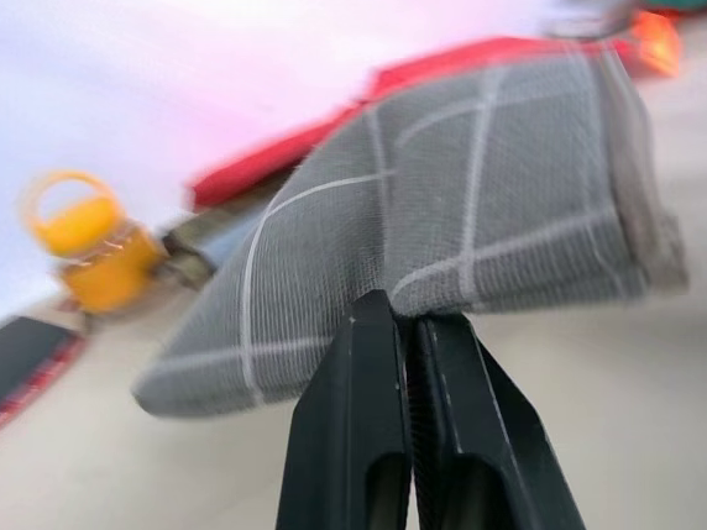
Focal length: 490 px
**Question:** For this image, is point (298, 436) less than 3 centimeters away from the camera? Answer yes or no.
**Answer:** no

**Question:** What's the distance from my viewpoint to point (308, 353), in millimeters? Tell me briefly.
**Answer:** Measured from the camera, point (308, 353) is 99 millimeters away.

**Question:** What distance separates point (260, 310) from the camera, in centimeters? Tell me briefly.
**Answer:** Relative to the camera, point (260, 310) sits at a depth of 10.5 centimeters.

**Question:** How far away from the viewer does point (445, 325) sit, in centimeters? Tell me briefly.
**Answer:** Seen from the camera, point (445, 325) lies at a depth of 7.2 centimeters.

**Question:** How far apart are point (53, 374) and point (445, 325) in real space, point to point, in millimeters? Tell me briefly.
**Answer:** The distance of point (53, 374) from point (445, 325) is about 399 millimeters.

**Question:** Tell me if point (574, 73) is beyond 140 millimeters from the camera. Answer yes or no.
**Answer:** no

